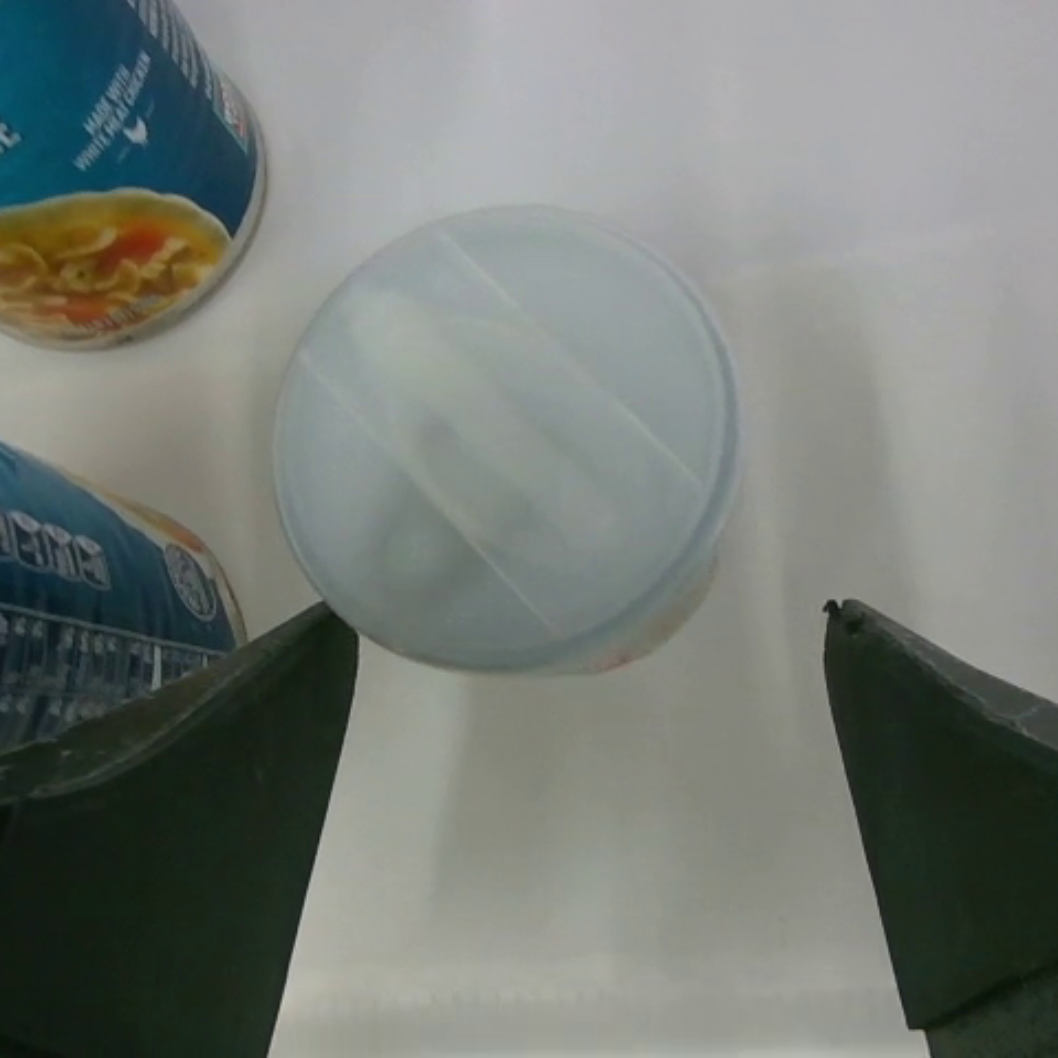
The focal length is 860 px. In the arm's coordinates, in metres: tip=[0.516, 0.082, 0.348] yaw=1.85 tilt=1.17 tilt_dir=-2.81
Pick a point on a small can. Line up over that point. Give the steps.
Small can: at (80, 159)
Going straight down, the gripper lands at: (586, 628)
Offset right in the picture ≈ -0.090 m
Offset up in the picture ≈ 0.084 m
Picture right, in the arm's axes = (cos(yaw), sin(yaw)) = (cos(1.85), sin(1.85)) = (-0.276, 0.961)
Picture up, in the arm's axes = (-sin(yaw), cos(yaw)) = (-0.961, -0.276)
Move = offset right × picture right + offset up × picture up = -0.090 × (-0.276, 0.961) + 0.084 × (-0.961, -0.276) = (-0.056, -0.110) m
New position = tip + move = (0.516, 0.082) + (-0.056, -0.110) = (0.460, -0.028) m
Distance to move = √((-0.056)² + (-0.110)²) = 0.123 m
Lined up before moving (within 0.02 m)? 0.123 ≥ 0.02, so no
